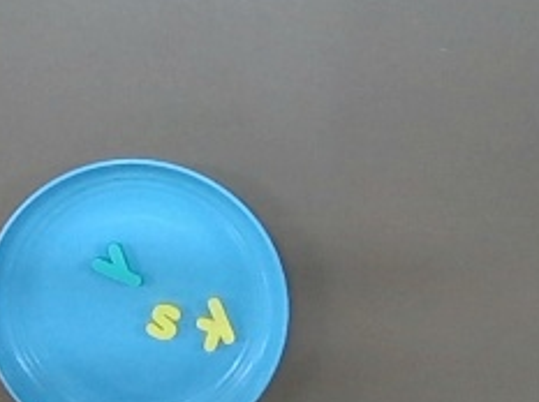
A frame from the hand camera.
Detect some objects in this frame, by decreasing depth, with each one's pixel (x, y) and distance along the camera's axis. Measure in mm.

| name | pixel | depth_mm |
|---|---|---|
| yellow letter | [163, 322] | 595 |
| yellow letter | [218, 329] | 593 |

